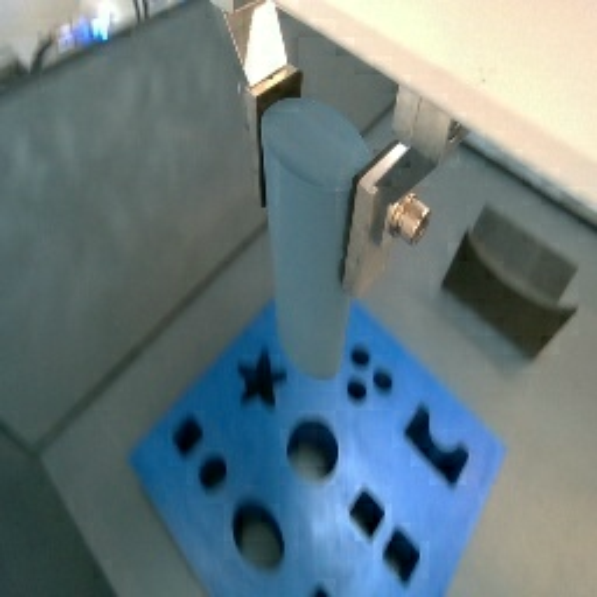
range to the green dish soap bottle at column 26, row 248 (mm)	no green dish soap bottle in this image
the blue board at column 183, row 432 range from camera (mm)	320
